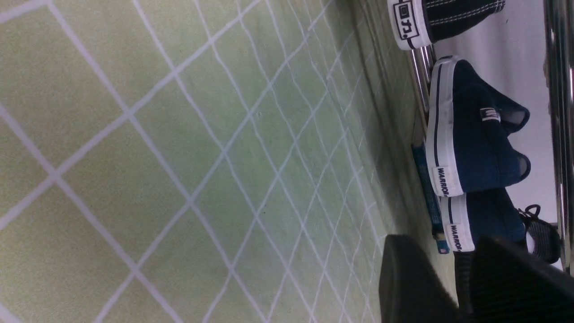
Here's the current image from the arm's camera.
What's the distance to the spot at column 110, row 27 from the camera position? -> The depth is 0.162 m.
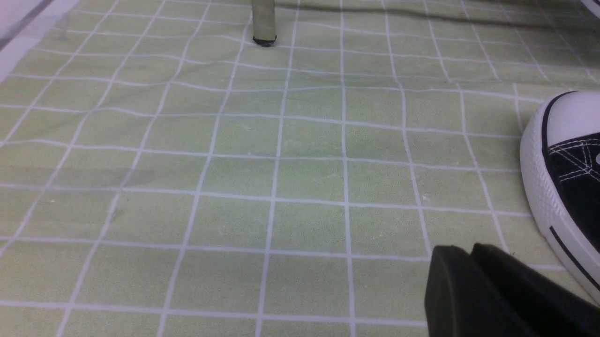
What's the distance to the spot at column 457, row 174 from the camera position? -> The depth is 0.302 m.
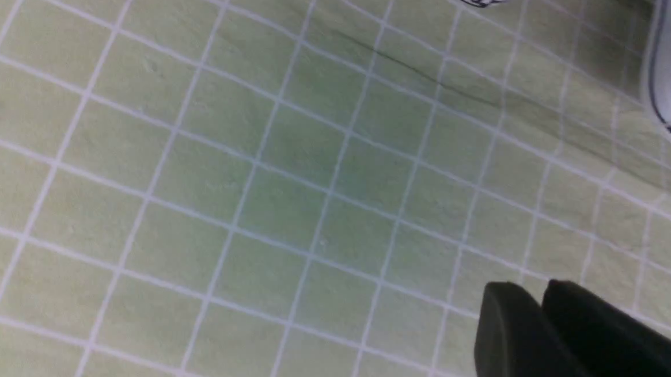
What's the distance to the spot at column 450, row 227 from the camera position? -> The depth is 0.341 m.
